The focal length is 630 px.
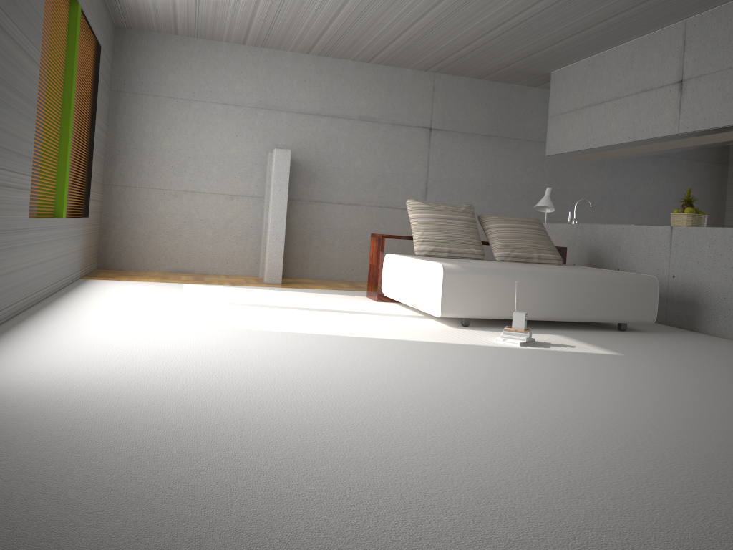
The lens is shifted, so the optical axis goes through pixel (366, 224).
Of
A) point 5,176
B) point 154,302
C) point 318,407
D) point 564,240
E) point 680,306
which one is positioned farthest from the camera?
point 564,240

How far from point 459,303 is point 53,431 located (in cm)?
357

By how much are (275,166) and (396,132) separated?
220 centimetres

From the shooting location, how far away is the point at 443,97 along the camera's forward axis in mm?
9438

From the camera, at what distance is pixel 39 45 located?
4374mm

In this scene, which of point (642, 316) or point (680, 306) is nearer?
point (642, 316)

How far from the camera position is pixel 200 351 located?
3.60 m

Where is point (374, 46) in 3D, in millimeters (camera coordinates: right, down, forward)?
(107, -2321, 8249)

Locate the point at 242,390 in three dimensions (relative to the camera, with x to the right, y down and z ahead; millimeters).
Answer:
(-557, 746, 2839)

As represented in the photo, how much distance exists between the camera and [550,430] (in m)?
2.57

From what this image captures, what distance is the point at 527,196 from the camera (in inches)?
387

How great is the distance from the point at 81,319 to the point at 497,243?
412 cm

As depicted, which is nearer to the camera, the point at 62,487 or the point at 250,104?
the point at 62,487

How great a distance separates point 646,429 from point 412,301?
3158mm

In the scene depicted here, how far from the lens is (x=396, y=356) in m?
3.87

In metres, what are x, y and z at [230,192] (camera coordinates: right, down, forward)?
(-1.84, -0.44, 8.61)

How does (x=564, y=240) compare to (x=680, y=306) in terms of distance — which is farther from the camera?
(x=564, y=240)

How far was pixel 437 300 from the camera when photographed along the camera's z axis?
519 centimetres

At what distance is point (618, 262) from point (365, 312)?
3.27 m

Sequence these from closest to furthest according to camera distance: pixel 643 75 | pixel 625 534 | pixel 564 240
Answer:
pixel 625 534
pixel 643 75
pixel 564 240

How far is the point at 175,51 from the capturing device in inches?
330

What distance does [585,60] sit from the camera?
8.14 meters

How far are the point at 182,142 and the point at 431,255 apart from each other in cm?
392
